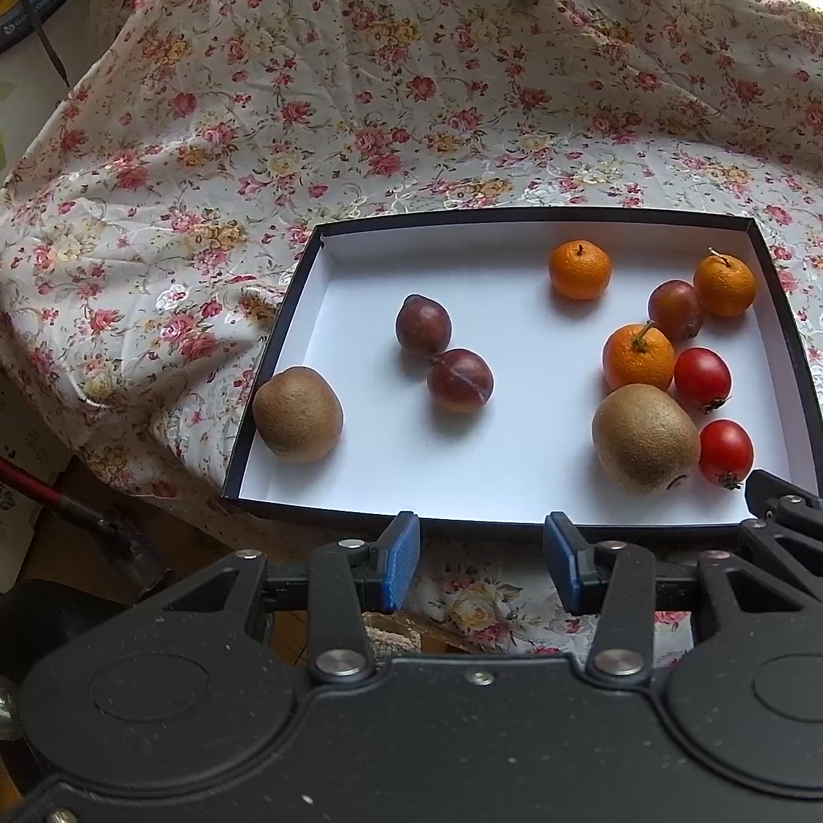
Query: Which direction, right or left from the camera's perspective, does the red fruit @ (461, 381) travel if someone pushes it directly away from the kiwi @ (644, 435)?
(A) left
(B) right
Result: (A)
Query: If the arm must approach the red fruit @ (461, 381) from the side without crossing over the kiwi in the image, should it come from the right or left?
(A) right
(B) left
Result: (B)
